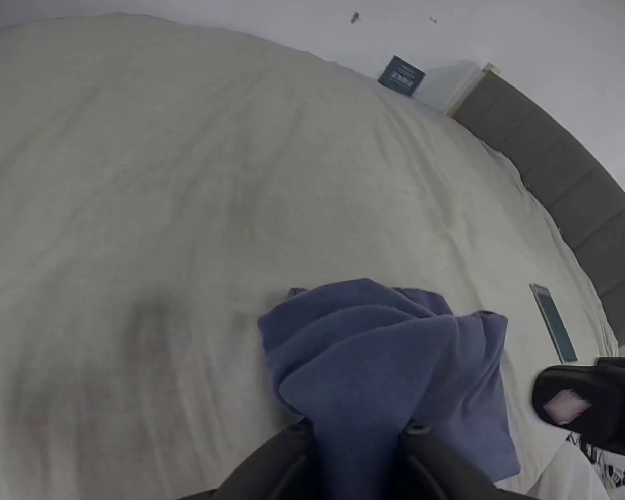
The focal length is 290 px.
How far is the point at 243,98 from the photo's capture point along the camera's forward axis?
365 millimetres

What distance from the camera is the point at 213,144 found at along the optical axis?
0.273 meters

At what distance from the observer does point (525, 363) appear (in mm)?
276

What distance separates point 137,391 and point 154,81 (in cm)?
37.4

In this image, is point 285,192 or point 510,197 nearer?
point 285,192

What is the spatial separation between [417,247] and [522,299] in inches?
9.19

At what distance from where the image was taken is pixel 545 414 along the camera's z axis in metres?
0.124

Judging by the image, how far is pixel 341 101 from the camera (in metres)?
0.526

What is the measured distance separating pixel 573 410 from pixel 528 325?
0.273 meters

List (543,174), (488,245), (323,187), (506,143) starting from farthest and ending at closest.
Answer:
(506,143) → (543,174) → (488,245) → (323,187)

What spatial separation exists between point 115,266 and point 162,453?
0.114 metres

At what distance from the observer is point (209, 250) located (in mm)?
197

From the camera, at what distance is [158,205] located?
0.202 metres

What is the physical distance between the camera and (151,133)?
24.9 centimetres

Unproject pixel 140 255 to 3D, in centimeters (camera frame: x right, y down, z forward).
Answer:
(-11.4, 0.0, 17.2)

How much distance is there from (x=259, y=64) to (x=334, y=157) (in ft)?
1.057

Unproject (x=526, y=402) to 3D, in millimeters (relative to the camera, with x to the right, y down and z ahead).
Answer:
(241, 168, 235)

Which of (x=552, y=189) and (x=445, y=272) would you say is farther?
(x=552, y=189)

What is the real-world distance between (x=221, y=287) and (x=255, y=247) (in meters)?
0.044

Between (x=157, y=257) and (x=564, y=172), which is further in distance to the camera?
(x=564, y=172)

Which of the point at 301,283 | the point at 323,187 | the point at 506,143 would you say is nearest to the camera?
the point at 301,283

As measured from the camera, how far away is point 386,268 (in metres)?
0.264

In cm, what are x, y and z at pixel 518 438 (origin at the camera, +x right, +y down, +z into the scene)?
(21.1, 19.2, 20.3)
